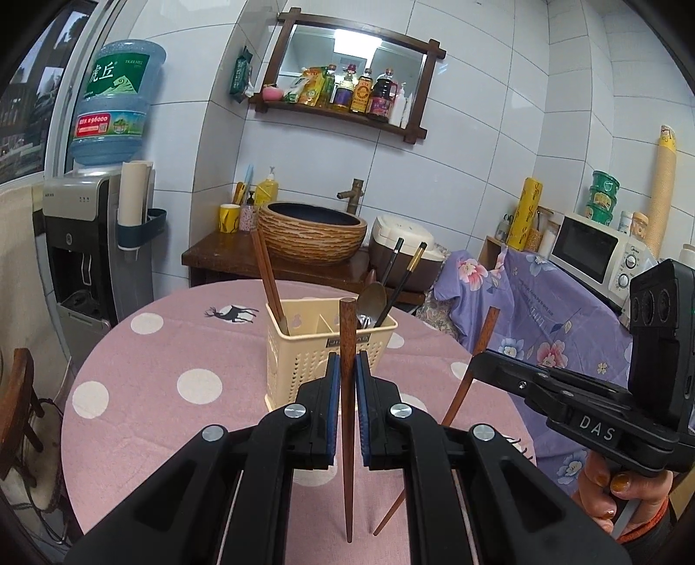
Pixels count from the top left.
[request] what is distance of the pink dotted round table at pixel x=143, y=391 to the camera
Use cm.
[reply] 27.3 cm
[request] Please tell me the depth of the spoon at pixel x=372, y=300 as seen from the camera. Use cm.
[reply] 32.4 cm
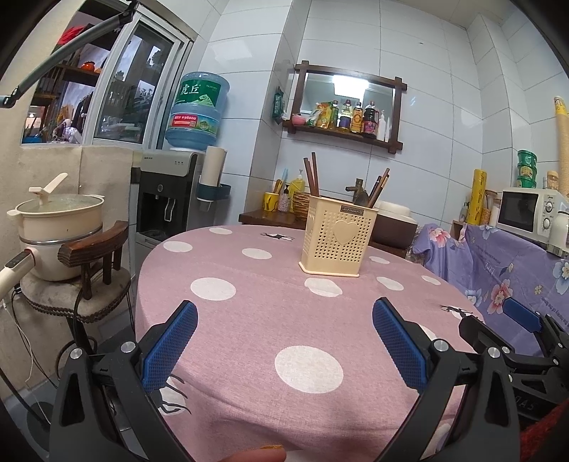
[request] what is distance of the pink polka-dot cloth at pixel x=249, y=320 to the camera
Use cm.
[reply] 25.4 cm
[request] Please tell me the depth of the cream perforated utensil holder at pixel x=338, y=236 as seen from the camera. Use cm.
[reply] 42.7 cm
